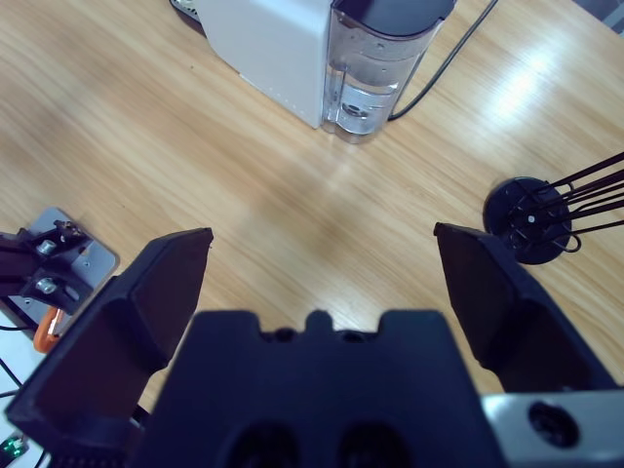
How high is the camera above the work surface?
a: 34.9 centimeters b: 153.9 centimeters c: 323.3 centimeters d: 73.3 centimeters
a
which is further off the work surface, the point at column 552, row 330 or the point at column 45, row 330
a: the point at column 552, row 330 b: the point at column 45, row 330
a
